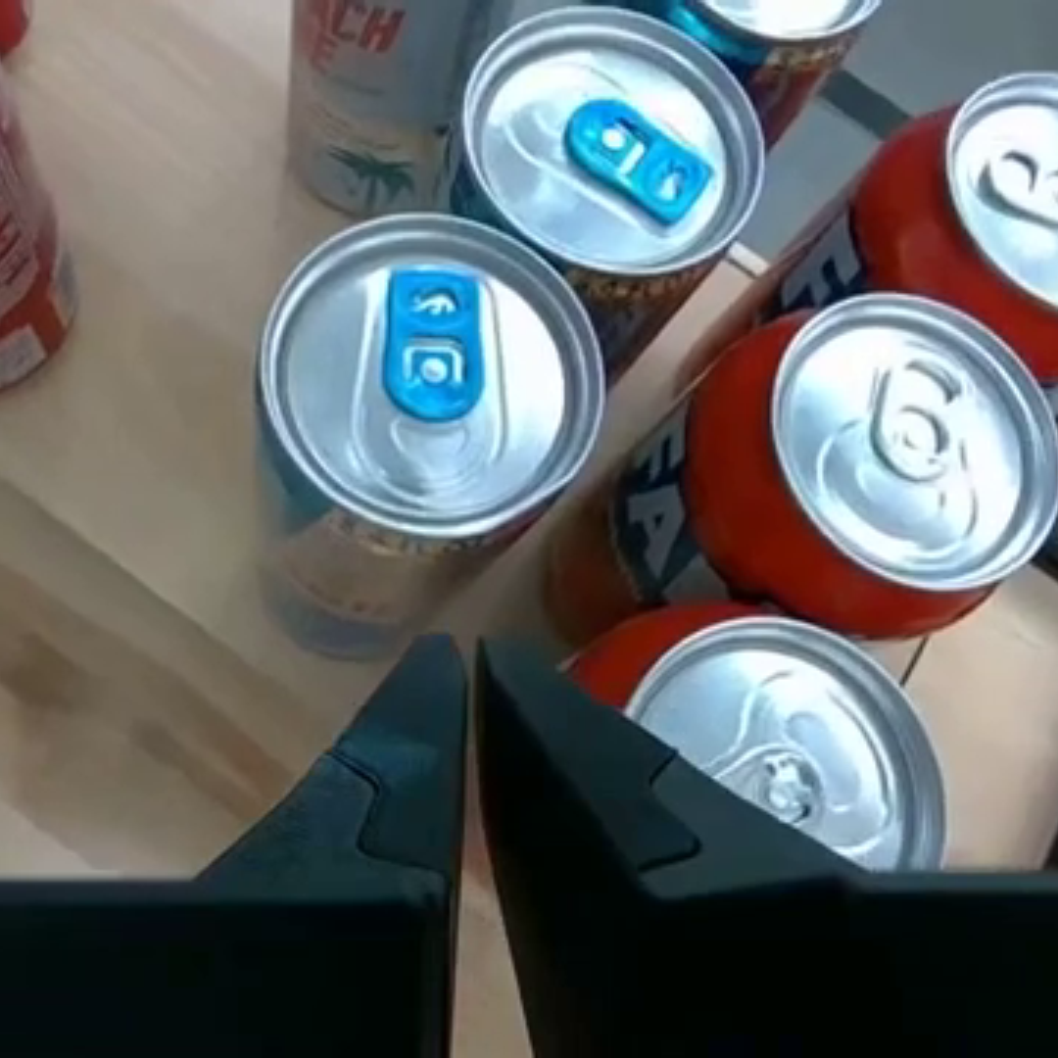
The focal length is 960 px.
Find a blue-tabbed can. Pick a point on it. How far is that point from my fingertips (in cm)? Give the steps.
Where the fingertips would meet: pixel (487, 683), depth ≈ 10.9 cm
Blue-tabbed can: pixel (433, 380), depth ≈ 14.0 cm
Forward = object depth - fingertip depth = 14.0 - 10.9 = 3.1 cm
Right of the fingertips ≈ -0.5 cm
Down from the fingertips ≈ -3.9 cm
Straight-line distance = √(forward² + right² + down²) = √(3.1² + (-0.5)² + (-3.9)²) = 5.0 cm
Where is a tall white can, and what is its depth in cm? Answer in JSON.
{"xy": [386, 54], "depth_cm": 22.8}
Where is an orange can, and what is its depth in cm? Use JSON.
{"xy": [836, 495], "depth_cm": 15.9}
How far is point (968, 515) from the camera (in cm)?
16.2
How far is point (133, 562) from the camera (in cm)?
26.3
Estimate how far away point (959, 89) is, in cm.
150.8
